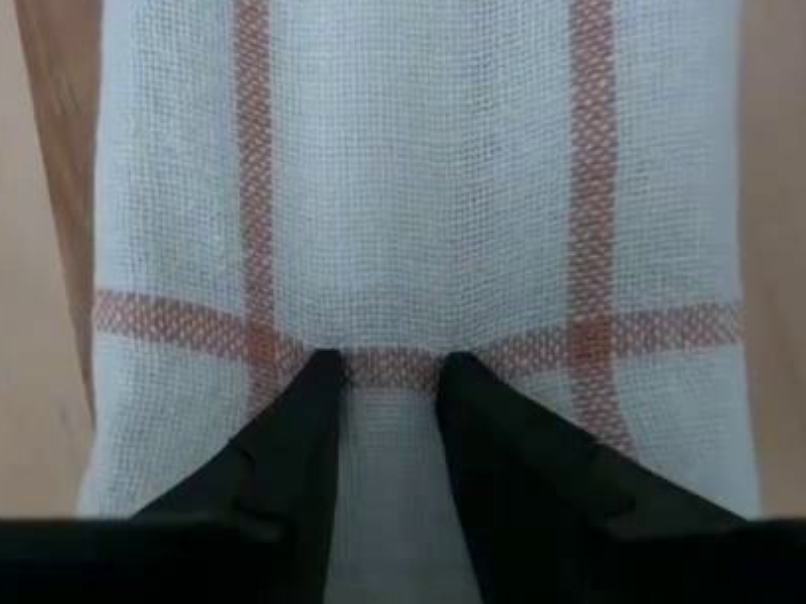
Cam view up-or-down from the gripper axis for the cloth at column 416, row 129	Up.
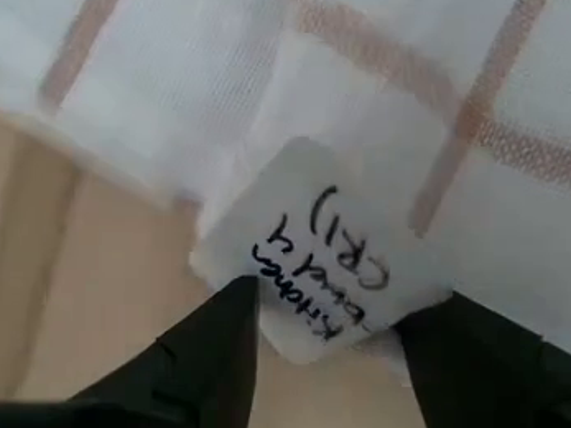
Cam view up-or-down from the gripper axis for the cloth at column 537, row 63	Up.
